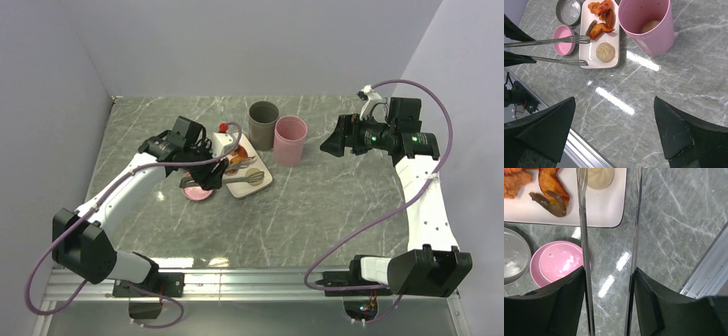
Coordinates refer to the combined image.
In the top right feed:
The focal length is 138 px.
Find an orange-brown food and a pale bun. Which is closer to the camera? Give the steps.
Orange-brown food: at (599, 30), depth ~ 45.5 cm
Pale bun: at (651, 25), depth ~ 39.8 cm
Depths: 39.8 < 45.5
Answer: pale bun
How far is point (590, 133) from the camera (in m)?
0.47
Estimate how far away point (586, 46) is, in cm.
48.7
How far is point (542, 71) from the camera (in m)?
0.60
